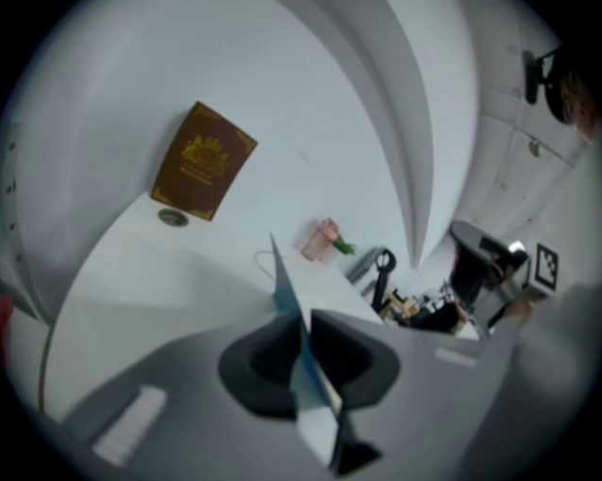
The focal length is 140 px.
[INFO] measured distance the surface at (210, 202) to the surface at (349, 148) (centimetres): 46.2
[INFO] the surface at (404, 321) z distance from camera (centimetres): 113.3
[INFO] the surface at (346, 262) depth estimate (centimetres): 92.2
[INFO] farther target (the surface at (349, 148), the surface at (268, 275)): surface at (349, 148)
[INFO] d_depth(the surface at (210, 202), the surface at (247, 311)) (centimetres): 9.1
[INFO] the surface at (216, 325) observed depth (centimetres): 15.6
